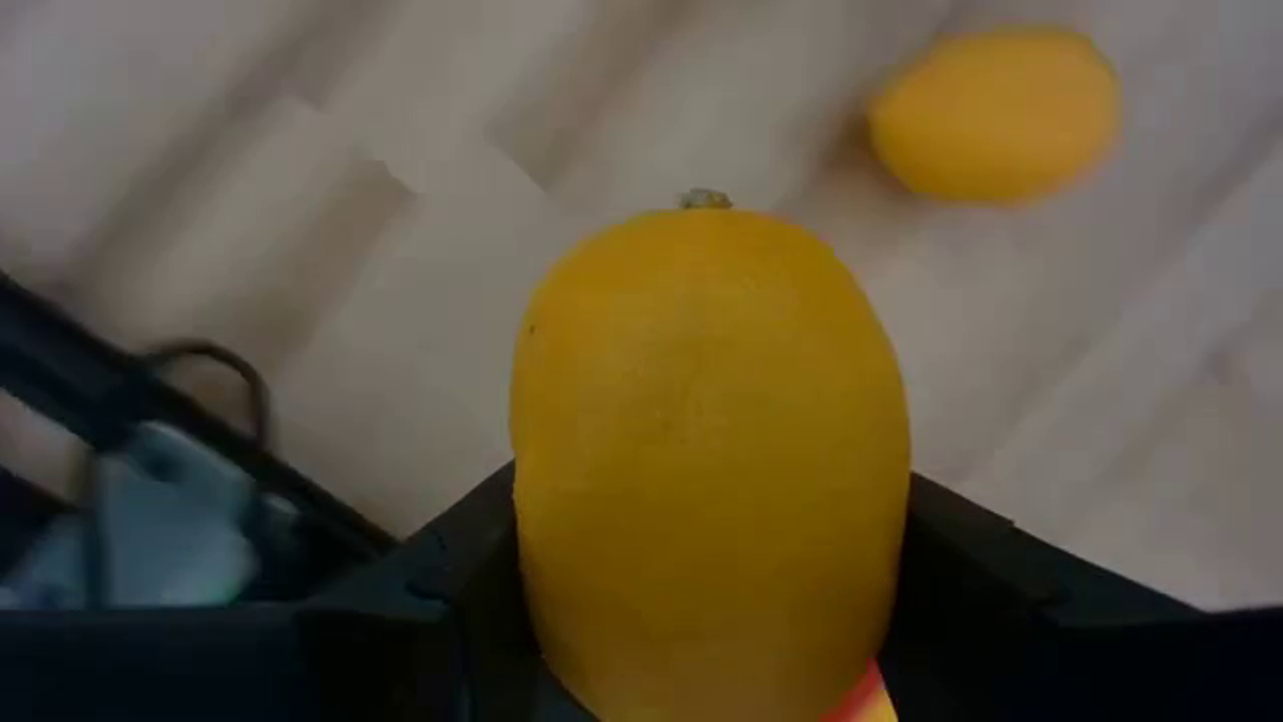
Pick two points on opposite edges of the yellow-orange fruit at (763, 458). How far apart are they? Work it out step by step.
Real size ≈ 4.6 cm
Edge pixels: (516, 458), (911, 458)
Size in the image = 911 - 516 = 395 px
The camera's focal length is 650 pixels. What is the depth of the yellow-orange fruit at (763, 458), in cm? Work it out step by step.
Depth = focal length · real size / size in the image = 650 · 4.6 / 395 = 7.6 cm
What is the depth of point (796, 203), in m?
0.236
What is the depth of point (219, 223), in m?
0.204
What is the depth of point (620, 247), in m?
0.077
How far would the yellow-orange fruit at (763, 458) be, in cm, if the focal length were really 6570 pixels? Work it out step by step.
Depth = focal length · real size / size in the image = 6570 · 4.6 / 395 = 76.5 cm
